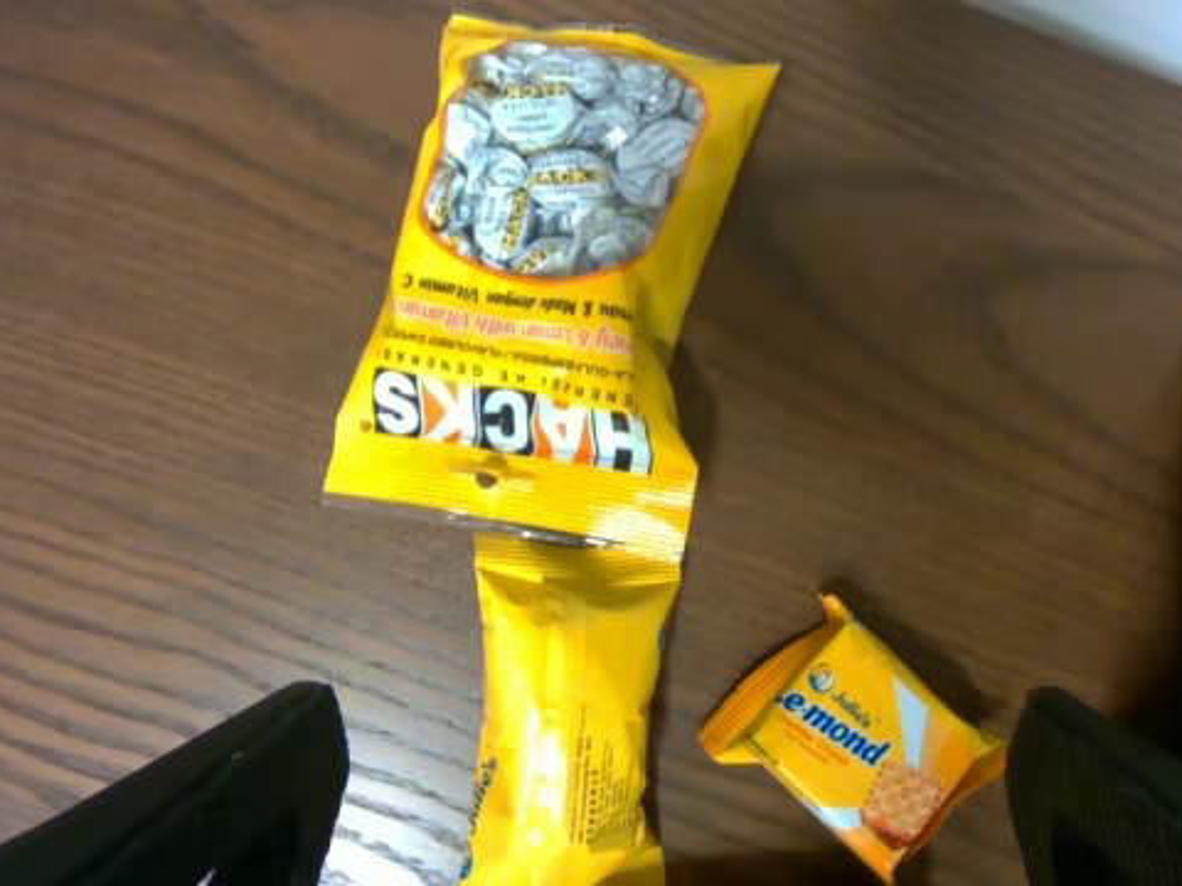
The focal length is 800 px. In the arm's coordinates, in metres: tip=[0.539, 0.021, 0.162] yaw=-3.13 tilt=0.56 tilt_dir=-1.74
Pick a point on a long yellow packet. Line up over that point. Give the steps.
Long yellow packet: pixel (574, 601)
Spot straight below the gripper: (613, 602)
Error right in the picture ~ -0.011 m
Error up in the picture ~ 0.001 m
Picture right, in the arm's axes = (cos(yaw), sin(yaw)) = (cos(-3.13), sin(-3.13)) = (-1.000, -0.012)
Picture up, in the arm's axes = (-sin(yaw), cos(yaw)) = (0.012, -1.000)
Move = error right * picture right + error up * picture up = -0.011 * (-1.000, -0.012) + 0.001 * (0.012, -1.000) = (0.011, -0.001) m
New position = tip + move = (0.539, 0.021) + (0.011, -0.001) = (0.550, 0.020) m
Length of the move = sqrt(0.011**2 + (-0.001)**2) = 0.011 m
Lined up already (within 0.02 m)? 0.011 < 0.02, so yes
